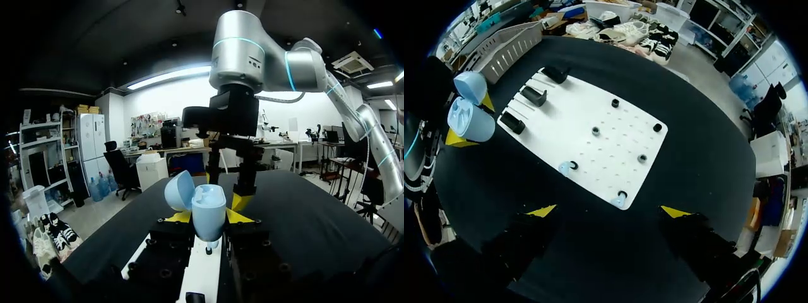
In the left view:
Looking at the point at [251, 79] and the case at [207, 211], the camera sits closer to the case at [207, 211].
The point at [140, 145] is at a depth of 3110 millimetres.
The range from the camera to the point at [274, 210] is 309 millimetres.
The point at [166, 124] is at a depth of 2742 millimetres.
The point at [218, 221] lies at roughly 91 millimetres from the camera.
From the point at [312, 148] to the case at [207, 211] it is 3869 millimetres.
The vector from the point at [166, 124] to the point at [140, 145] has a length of 1008 millimetres.
